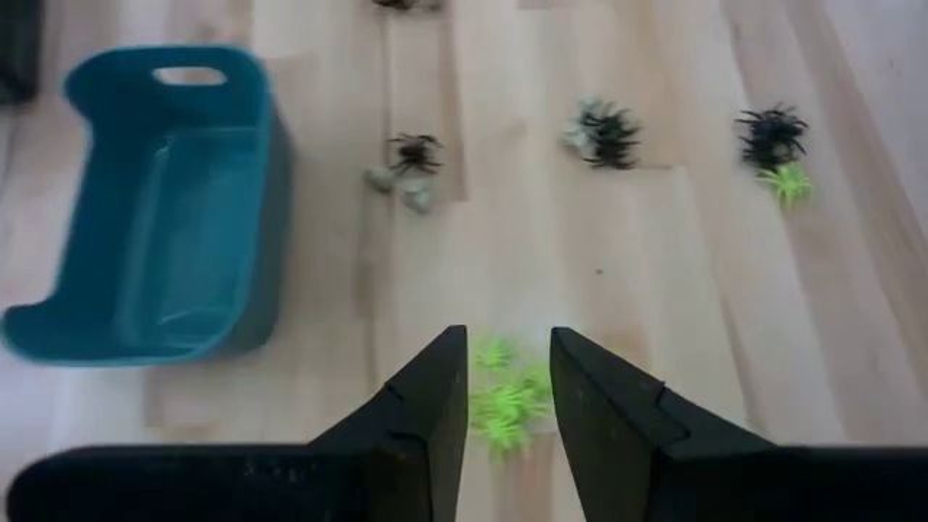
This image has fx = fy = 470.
Input: Looking at the gripper, is the green spider at column 788, row 180 off to its left or its right?
Output: Hmm, right.
Input: Report the horizontal and vertical correction that brings the gripper in line with the small black plastic spider at column 416, row 158. Answer in meters.
Output: Correction is 0.041 meters to the left and 0.020 meters up.
Input: Along the direction of approach, how far does the green spider at column 788, row 180 lie ahead of the tips in meters?
Output: 0.172 meters.
Input: In the approach direction, what's the distance between the fingertips and the small black plastic spider at column 416, row 158 in meters?
Output: About 0.183 meters, forward only.
